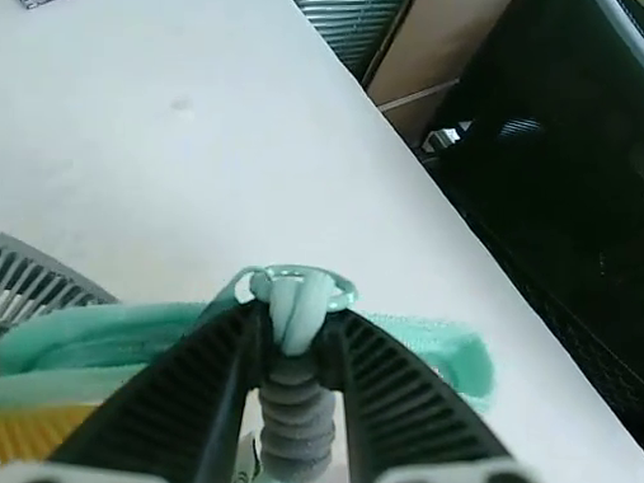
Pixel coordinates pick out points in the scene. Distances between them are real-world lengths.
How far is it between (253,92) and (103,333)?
37.5 centimetres

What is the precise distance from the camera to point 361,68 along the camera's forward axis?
1177 mm

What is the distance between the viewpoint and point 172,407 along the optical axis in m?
0.095

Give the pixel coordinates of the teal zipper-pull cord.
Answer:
[291, 292]

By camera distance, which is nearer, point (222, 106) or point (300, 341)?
point (300, 341)

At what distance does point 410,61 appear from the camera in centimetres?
115.5

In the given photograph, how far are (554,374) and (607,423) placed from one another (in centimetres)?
5.7

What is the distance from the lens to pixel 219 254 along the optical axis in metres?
0.389

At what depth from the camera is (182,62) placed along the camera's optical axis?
1.530 feet

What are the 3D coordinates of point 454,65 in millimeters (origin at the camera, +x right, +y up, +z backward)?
(302, 402, -1298)

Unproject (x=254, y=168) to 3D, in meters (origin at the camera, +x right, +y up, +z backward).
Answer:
(-0.053, 0.057, -0.444)

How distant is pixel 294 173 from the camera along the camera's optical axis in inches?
18.11

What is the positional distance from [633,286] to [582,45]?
0.757 feet

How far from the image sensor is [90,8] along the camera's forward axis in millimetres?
451

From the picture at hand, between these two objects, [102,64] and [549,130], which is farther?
[549,130]

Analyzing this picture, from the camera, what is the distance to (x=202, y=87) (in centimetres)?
46.3

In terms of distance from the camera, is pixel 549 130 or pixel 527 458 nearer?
pixel 527 458

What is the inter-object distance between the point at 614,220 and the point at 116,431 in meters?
0.534
